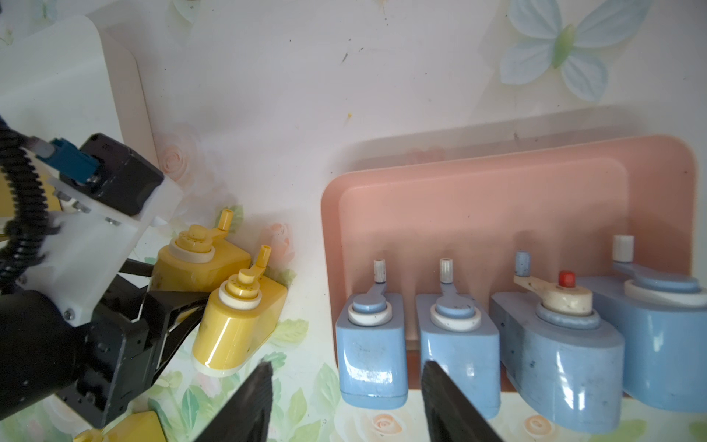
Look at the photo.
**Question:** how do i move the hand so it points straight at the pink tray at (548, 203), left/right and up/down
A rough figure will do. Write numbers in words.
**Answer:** one hundred seventy-nine millimetres right / nine millimetres up

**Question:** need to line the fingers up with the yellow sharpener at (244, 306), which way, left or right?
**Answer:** left

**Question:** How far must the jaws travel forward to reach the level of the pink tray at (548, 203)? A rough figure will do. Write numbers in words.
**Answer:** one hundred forty-seven millimetres

